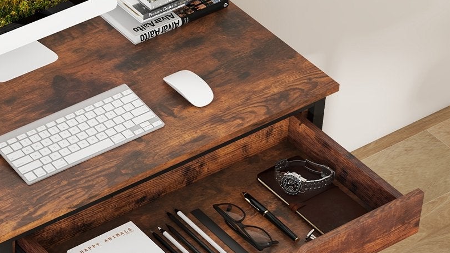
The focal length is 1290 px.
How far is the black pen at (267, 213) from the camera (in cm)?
241.1
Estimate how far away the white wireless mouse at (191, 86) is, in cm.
241.8
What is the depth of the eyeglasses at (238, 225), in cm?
239.6
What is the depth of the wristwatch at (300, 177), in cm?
243.4
